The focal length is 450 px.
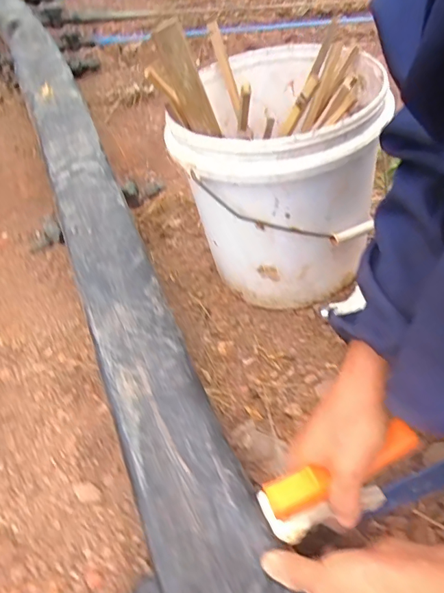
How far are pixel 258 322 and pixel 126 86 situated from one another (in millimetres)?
711

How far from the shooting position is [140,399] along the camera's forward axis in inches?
17.68

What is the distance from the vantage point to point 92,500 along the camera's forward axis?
1.450 feet

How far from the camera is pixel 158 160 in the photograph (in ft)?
3.128

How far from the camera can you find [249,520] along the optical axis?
39.2 centimetres

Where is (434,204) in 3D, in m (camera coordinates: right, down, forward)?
(0.167, -0.072, 0.354)

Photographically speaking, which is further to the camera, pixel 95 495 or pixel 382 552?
pixel 95 495

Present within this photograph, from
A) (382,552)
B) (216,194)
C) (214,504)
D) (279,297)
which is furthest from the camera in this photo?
(279,297)

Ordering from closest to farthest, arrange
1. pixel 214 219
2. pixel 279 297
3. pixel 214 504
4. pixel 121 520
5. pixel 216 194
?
pixel 214 504 → pixel 121 520 → pixel 216 194 → pixel 214 219 → pixel 279 297

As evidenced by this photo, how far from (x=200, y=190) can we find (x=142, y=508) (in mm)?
337

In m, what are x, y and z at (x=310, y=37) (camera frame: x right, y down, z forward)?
(0.243, -0.715, 1.250)

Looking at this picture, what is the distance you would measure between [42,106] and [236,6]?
87.7cm

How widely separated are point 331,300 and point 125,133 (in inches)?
23.68

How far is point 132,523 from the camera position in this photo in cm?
44.3

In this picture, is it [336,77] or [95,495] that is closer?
[95,495]

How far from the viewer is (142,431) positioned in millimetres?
429

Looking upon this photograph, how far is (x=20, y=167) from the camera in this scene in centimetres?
90.7

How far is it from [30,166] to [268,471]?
751 mm

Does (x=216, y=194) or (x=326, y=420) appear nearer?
(x=326, y=420)

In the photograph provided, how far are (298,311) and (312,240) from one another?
0.124 meters

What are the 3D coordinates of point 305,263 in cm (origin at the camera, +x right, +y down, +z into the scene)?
(10.6, -4.1, 57.2)

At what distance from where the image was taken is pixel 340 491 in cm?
34.4

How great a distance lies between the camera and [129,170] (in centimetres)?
94.1
